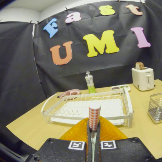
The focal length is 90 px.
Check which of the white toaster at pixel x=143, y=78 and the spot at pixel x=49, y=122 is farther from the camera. The white toaster at pixel x=143, y=78.
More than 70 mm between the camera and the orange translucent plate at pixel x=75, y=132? Yes.
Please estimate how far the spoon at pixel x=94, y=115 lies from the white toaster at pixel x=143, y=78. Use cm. About 55.7 cm.
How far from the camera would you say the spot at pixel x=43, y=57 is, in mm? About 1074 mm.
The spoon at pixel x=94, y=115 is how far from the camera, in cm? About 9.4 cm.
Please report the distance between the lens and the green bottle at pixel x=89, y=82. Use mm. About 693 mm.
